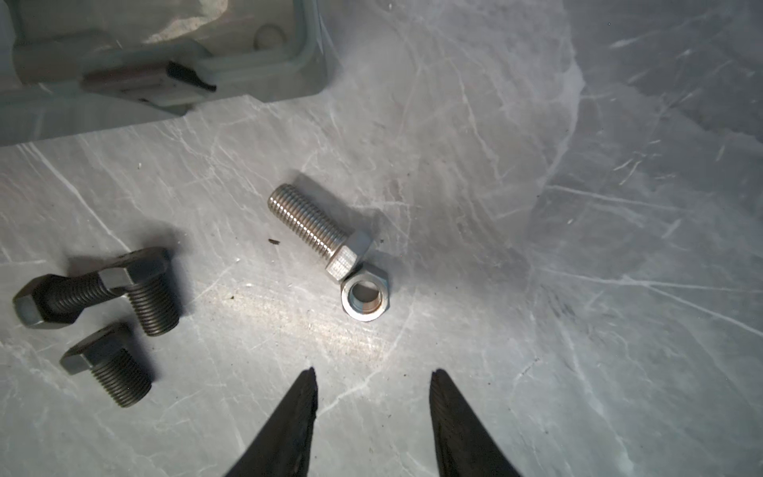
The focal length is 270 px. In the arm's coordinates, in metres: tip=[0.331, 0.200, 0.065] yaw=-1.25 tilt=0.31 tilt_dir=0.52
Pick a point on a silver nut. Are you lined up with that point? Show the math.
Silver nut: at (366, 285)
Going straight down, the gripper lands at: (375, 323)
Gap right in the image: about -0.004 m
Gap up in the image: about 0.016 m
Image right, in the arm's axes = (cos(yaw), sin(yaw)) = (cos(-1.25), sin(-1.25)) = (0.315, -0.949)
Image up, in the arm's axes = (-sin(yaw), cos(yaw)) = (0.949, 0.315)
Move = gap right * image right + gap up * image up = -0.004 * (0.315, -0.949) + 0.016 * (0.949, 0.315) = (0.014, 0.009) m
Target = tip + move = (0.331, 0.200) + (0.014, 0.009) = (0.345, 0.209) m
Distance to move = sqrt(0.014^2 + 0.009^2) = 0.017 m
Lined up (within 0.02 m)? 0.017 < 0.02, so yes
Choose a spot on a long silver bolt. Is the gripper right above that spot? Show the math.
Long silver bolt: at (343, 249)
Going straight down, the gripper lands at: (375, 323)
Gap right in the image: about -0.013 m
Gap up in the image: about 0.039 m
Image right, in the arm's axes = (cos(yaw), sin(yaw)) = (cos(-1.25), sin(-1.25)) = (0.315, -0.949)
Image up, in the arm's axes = (-sin(yaw), cos(yaw)) = (0.949, 0.315)
Move = gap right * image right + gap up * image up = -0.013 * (0.315, -0.949) + 0.039 * (0.949, 0.315) = (0.033, 0.025) m
Target = tip + move = (0.331, 0.200) + (0.033, 0.025) = (0.364, 0.225) m
Distance to move = sqrt(0.033^2 + 0.025^2) = 0.041 m
Lined up (within 0.02 m)? 0.041 >= 0.02, so no
